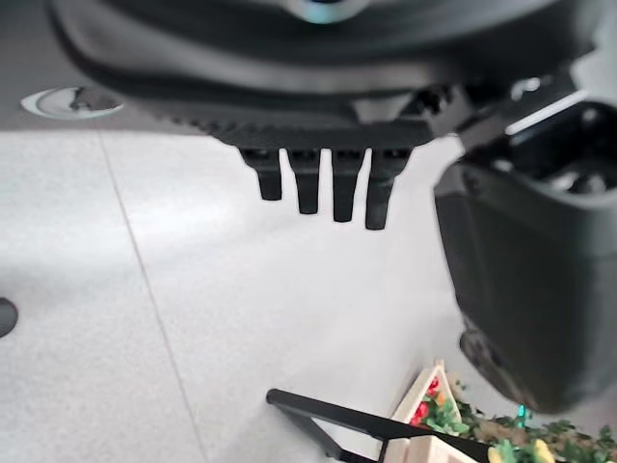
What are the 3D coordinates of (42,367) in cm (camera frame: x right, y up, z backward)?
(-39.2, -18.1, -40.8)

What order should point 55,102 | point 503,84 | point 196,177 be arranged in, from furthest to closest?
point 196,177
point 55,102
point 503,84

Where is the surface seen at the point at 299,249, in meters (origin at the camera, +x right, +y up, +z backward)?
(-0.067, -0.028, -0.855)

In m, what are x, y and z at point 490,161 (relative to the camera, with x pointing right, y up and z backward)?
(0.035, 0.016, -0.061)

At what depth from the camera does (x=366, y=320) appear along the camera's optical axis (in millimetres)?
1063

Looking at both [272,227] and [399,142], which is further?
[272,227]

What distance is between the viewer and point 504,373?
8.8cm

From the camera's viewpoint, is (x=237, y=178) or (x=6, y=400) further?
(x=237, y=178)

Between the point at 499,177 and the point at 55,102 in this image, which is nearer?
the point at 499,177

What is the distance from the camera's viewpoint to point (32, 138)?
43.6cm

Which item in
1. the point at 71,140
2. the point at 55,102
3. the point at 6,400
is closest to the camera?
the point at 55,102

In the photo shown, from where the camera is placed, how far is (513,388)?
0.088 meters

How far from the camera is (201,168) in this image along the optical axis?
651 millimetres

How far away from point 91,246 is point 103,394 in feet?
0.767

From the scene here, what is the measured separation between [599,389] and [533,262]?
0.127ft

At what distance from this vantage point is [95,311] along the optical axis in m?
0.466

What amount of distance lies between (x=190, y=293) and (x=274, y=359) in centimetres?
27.4

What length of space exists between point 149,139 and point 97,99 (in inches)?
16.32

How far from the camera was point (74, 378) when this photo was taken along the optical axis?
433 millimetres

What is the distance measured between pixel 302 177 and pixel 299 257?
734 millimetres

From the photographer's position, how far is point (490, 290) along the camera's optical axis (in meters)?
0.077

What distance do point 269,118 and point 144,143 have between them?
620mm

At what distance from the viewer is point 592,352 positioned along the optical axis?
6.6 cm
